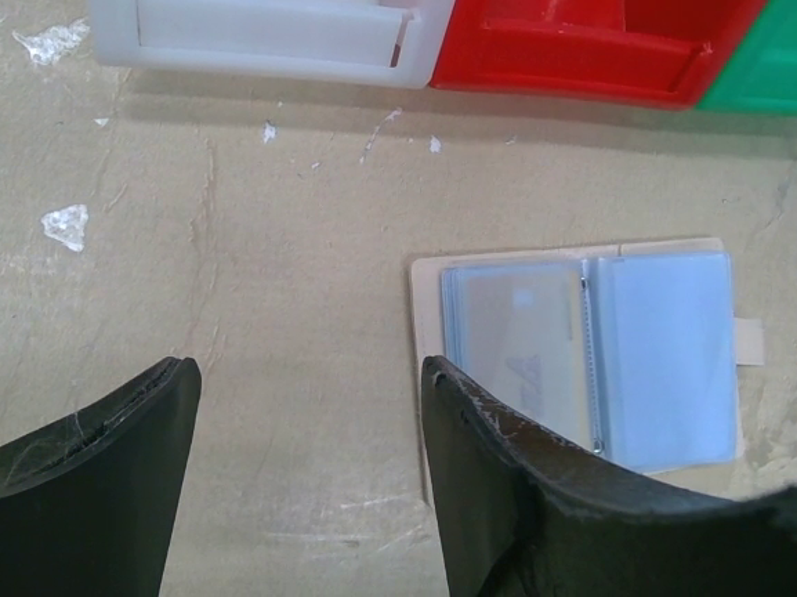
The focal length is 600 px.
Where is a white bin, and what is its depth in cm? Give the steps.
Position in the image: (297, 6)
Opposite edges: (90, 11), (449, 11)
Apparent size = 449 − 90 = 359 px
True size ≈ 11.7 cm
Distance from the camera = focal length × true size ÷ apparent size = 600 × 11.7 ÷ 359 = 19.6 cm
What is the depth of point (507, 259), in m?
0.26
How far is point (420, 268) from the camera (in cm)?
24.9
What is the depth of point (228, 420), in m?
0.23
